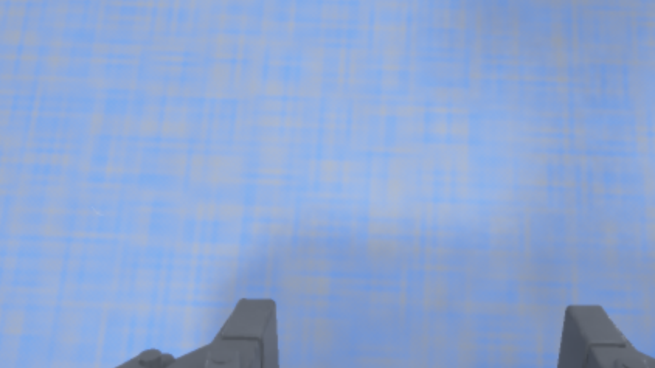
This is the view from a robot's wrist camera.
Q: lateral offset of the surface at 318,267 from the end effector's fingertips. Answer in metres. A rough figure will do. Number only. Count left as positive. 0.03
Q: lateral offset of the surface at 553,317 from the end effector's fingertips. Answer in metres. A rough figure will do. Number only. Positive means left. -0.04
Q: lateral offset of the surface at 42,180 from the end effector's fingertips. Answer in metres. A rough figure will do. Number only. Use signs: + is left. 0.12
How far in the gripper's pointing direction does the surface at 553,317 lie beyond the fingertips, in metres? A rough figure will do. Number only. 0.02
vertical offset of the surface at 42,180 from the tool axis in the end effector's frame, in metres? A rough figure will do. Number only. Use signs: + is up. 0.03
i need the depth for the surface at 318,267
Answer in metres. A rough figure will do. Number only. 0.19
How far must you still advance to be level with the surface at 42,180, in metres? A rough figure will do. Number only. 0.05
